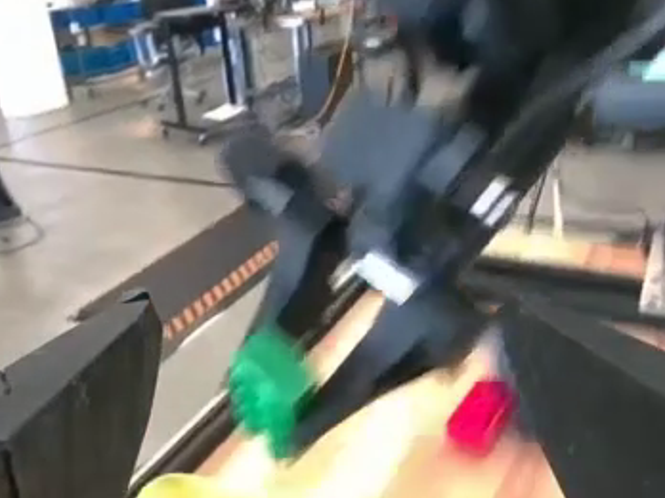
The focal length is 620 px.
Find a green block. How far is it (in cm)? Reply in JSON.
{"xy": [272, 384], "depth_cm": 25.1}
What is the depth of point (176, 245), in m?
3.032
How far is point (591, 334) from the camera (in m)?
0.086
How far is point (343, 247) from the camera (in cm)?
28.0
